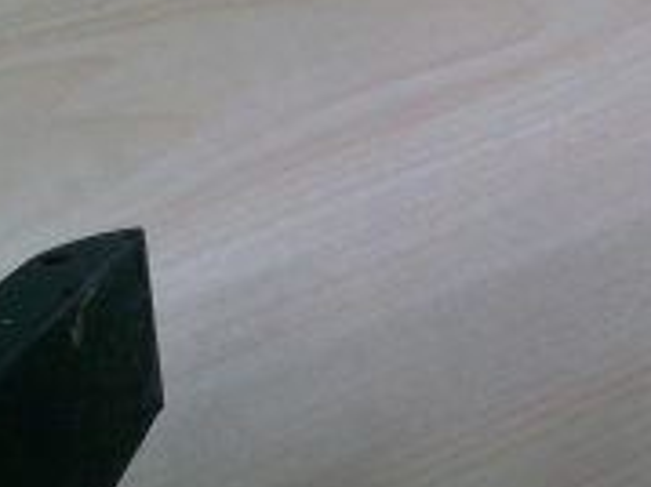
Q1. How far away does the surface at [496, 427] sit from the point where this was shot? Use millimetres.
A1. 122 millimetres

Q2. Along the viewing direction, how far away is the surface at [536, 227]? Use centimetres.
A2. 13.7 centimetres

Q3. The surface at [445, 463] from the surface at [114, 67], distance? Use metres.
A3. 0.102 metres

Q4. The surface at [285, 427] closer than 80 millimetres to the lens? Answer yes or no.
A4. no

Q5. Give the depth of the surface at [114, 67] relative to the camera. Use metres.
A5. 0.165 metres

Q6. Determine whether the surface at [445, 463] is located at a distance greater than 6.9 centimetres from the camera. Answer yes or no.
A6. yes

